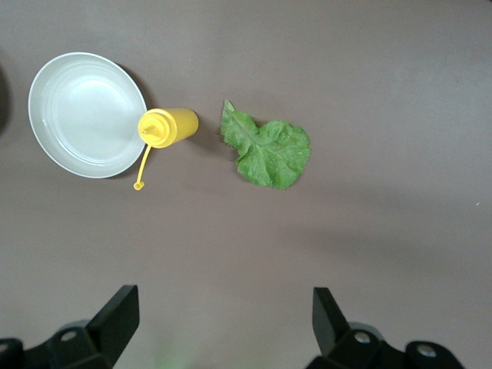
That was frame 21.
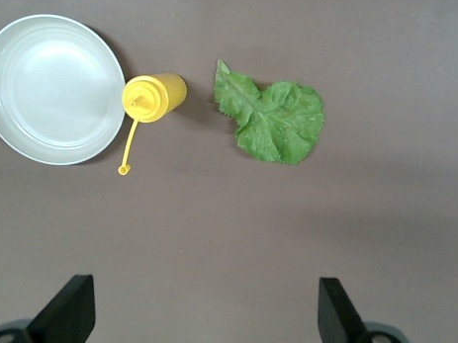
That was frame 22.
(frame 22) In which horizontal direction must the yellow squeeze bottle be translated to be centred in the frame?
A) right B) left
A)
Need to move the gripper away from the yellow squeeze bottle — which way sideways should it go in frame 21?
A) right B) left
A)
